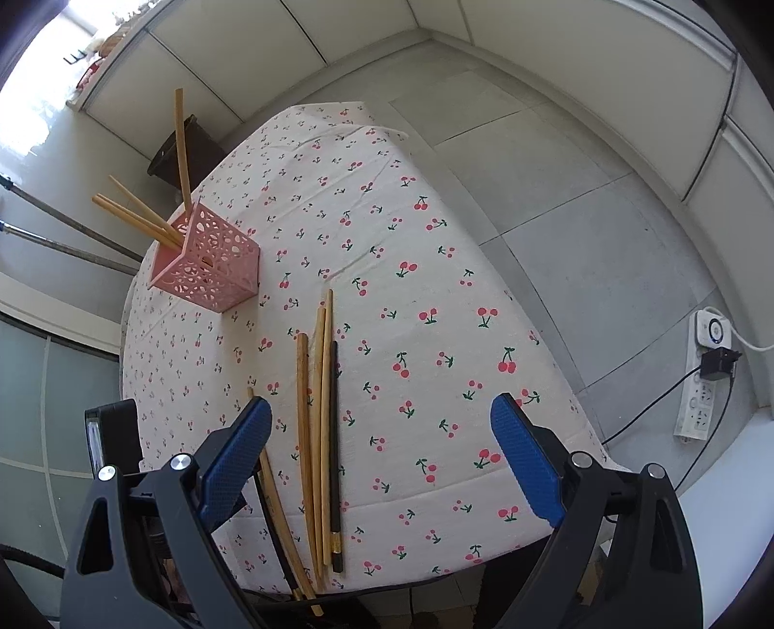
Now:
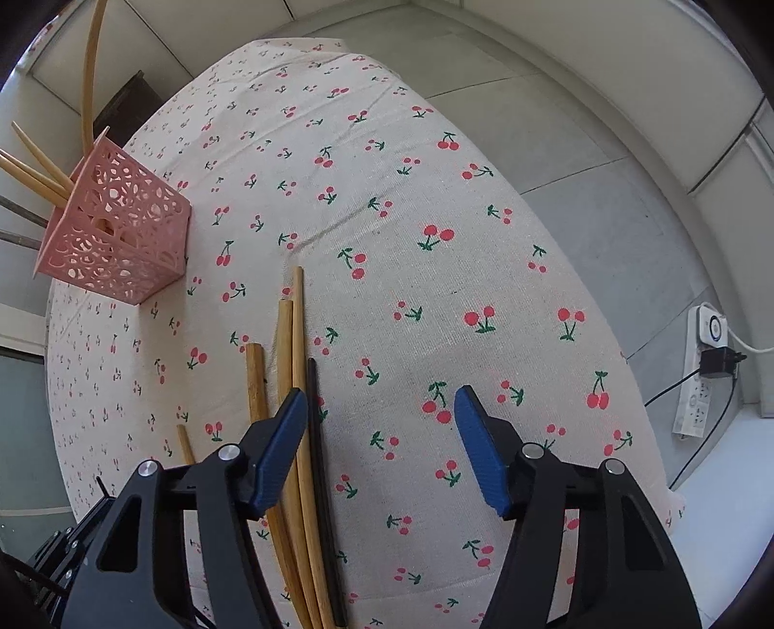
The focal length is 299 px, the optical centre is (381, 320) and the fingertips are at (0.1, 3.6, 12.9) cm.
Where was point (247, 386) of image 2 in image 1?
[296, 359]
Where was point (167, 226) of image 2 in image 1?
[244, 261]
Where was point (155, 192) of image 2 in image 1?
[235, 238]
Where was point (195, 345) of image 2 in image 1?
[264, 337]
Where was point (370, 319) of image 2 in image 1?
[368, 318]
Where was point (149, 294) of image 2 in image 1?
[230, 306]
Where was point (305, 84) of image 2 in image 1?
[333, 156]
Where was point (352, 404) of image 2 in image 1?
[355, 366]
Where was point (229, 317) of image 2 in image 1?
[287, 319]
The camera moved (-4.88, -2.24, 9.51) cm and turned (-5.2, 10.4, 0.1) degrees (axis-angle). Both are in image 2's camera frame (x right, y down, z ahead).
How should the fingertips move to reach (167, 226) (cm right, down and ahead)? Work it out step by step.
Same point in image 1: (244, 261)
Lens distortion: too large to triangulate
Depth by eye ≈ 15.7 cm
Right of the camera ≈ -14.6 cm
Down from the camera ≈ -6.3 cm
Offset = (right, down, depth) - fingertips = (-14.6, -6.3, 15.7) - (0.1, 3.6, 12.9) = (-14.7, -9.9, 2.8) cm
Between the fingers? no
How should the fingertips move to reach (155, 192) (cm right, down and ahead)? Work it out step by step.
Same point in image 1: (235, 238)
Lens distortion: too large to triangulate
Depth by eye ≈ 14.6 cm
Right of the camera ≈ -15.4 cm
Down from the camera ≈ -8.7 cm
Offset = (right, down, depth) - fingertips = (-15.4, -8.7, 14.6) - (0.1, 3.6, 12.9) = (-15.5, -12.3, 1.7) cm
Between the fingers? no
